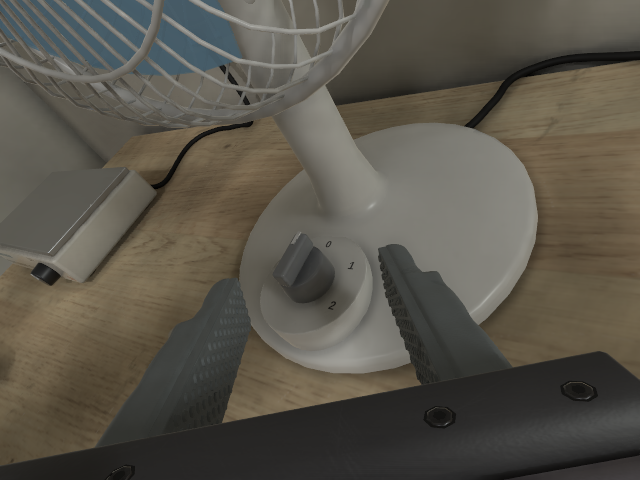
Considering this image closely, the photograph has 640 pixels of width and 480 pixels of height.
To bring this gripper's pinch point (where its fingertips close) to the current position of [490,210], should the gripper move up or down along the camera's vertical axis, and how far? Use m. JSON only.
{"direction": "up", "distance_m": 0.037}

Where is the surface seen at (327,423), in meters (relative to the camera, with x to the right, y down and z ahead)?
(0.001, 0.029, 0.068)

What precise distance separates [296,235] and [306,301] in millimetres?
37

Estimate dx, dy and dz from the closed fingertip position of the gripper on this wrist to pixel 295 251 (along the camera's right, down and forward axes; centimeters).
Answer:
(-1.0, -1.4, 4.8)

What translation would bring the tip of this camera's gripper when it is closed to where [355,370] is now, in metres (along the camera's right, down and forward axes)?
(0.022, 0.051, 0.049)

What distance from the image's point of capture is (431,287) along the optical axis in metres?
0.13

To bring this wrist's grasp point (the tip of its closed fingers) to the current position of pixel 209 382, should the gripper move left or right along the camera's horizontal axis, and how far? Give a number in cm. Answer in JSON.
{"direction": "left", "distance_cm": 3.0}

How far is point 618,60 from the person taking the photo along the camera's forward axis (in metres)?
0.30

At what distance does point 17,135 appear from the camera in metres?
0.75

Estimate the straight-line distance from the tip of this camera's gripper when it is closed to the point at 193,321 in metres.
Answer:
0.06

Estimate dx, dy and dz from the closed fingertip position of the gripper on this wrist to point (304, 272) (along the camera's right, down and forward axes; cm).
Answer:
(-0.6, -0.3, 5.0)

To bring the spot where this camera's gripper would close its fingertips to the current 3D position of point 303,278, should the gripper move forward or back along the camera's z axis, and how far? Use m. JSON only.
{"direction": "forward", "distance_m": 0.047}

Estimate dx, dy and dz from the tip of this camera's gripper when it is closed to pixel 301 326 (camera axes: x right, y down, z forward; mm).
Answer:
(-7, 26, 46)

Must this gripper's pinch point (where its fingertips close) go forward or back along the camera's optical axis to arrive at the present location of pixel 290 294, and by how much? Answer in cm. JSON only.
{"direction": "forward", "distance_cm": 5.3}

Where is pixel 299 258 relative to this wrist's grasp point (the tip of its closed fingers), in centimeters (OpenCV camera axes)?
(-0.8, -1.0, 4.9)

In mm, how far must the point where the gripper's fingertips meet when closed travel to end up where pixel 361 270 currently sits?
59

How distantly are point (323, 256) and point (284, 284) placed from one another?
0.088 feet

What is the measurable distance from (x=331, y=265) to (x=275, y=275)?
1.36 inches

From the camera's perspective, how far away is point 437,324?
0.11 metres

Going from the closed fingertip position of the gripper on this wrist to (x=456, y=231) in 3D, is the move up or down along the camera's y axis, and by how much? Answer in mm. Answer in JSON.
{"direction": "up", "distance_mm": 25}
